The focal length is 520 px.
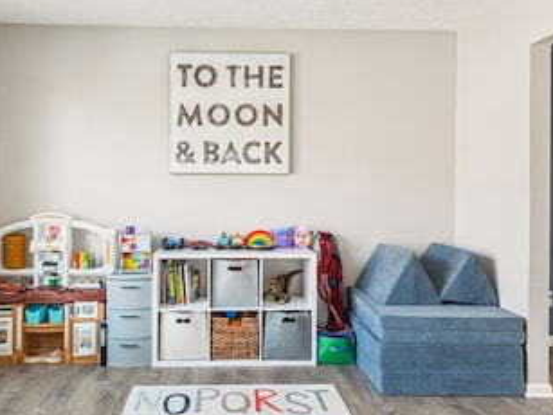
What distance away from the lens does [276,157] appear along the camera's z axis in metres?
4.31

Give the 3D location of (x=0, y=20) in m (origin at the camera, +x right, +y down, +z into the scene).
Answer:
(-2.23, -1.50, 3.91)

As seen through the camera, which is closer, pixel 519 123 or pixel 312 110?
pixel 519 123

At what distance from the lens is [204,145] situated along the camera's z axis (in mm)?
4229

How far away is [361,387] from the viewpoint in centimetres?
363

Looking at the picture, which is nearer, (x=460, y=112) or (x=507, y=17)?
(x=507, y=17)

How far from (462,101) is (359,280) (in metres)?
1.71

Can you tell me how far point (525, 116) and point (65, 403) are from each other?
3453mm

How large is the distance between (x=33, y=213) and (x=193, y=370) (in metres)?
1.82

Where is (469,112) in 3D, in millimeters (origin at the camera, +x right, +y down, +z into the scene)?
(1529, -773, 4321)

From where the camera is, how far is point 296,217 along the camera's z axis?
174 inches

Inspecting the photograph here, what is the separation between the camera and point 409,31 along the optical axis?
4424mm

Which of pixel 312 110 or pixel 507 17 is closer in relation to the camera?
pixel 507 17

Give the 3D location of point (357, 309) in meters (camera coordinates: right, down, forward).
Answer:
(0.59, 0.76, 4.06)

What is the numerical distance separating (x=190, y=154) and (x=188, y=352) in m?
1.56

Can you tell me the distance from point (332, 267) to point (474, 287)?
1027 millimetres

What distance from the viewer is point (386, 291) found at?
152 inches

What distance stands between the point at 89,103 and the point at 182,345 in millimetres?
2083

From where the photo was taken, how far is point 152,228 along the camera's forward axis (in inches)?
167

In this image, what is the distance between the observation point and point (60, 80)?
4.09 metres

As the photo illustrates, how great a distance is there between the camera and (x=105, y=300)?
3937 mm
